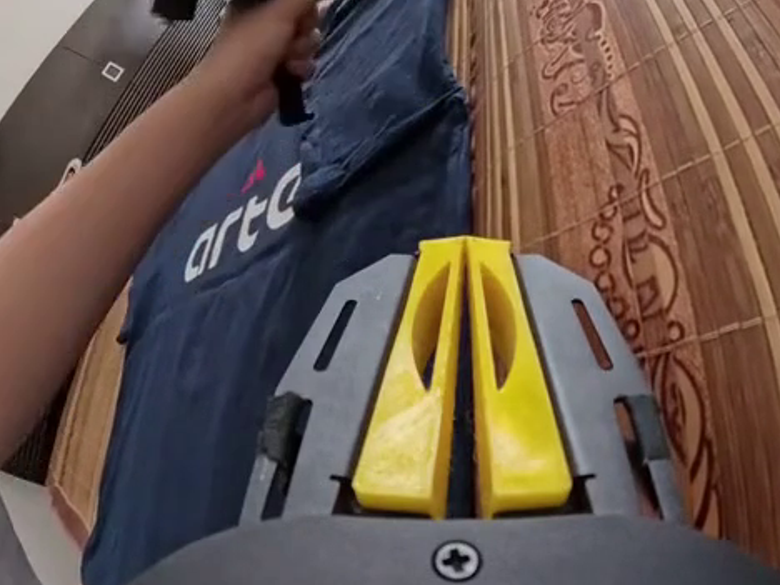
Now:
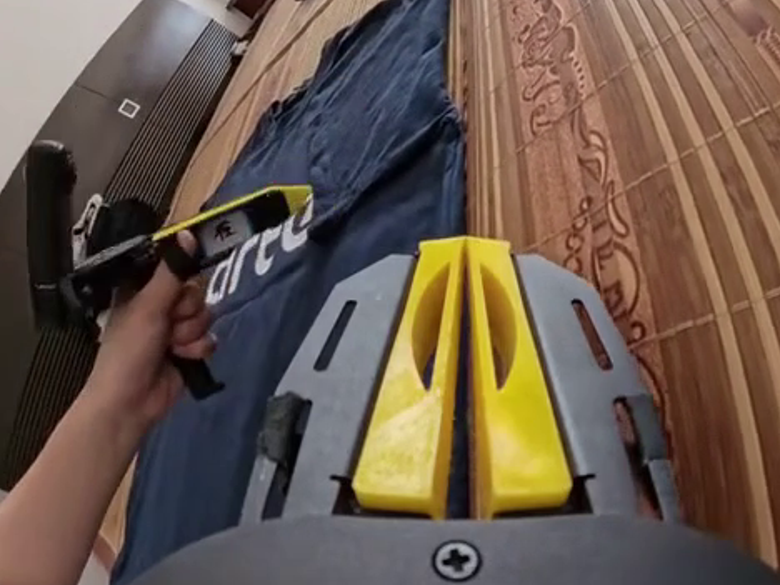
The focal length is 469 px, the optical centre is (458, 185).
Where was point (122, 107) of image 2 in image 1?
[106, 70]
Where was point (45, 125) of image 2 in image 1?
[27, 86]
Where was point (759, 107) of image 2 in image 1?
out of view
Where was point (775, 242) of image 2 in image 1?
out of view
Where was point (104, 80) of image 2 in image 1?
[88, 42]
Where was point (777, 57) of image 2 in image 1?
out of view
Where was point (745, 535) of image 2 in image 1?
out of view
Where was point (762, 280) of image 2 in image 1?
out of view
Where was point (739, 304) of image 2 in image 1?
out of view
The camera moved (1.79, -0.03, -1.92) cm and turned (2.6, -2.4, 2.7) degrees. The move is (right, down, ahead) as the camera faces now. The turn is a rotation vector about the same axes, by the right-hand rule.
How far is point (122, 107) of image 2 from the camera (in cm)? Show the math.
Same point in image 1: (106, 70)
Lens distortion: too large to triangulate
Depth by eye ≈ 173.4 cm
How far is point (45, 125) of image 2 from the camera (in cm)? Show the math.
Same point in image 1: (27, 86)
Lens distortion: too large to triangulate
Depth by eye ≈ 146.4 cm
